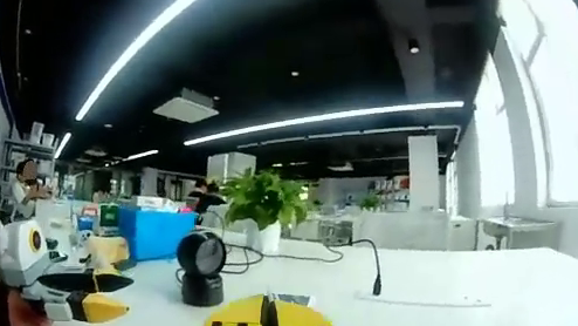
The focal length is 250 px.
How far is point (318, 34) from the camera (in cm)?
243.0
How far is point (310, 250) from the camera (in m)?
0.977
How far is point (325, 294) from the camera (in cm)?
47.9
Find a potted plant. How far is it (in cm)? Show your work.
Pixel: (262, 197)
Edge pixels: (233, 180), (287, 224)
Span in pixels = √((287 − 233)² + (224 − 180)²) = 70 px
Physical span ≈ 26.2 cm
Distance = focal length × physical span / span in pixels = 250 × 26.2 / 70 = 93.6 cm
